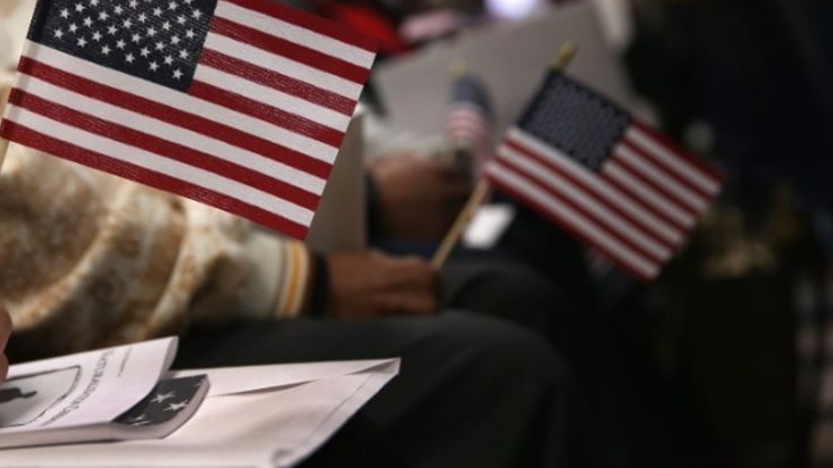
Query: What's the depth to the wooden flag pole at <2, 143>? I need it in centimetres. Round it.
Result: ~98 cm.
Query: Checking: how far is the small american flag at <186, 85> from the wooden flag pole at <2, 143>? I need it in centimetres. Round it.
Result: ~9 cm.
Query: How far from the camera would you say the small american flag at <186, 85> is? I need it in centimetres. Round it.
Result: ~101 cm.
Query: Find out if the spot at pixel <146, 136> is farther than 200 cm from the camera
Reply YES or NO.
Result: NO.
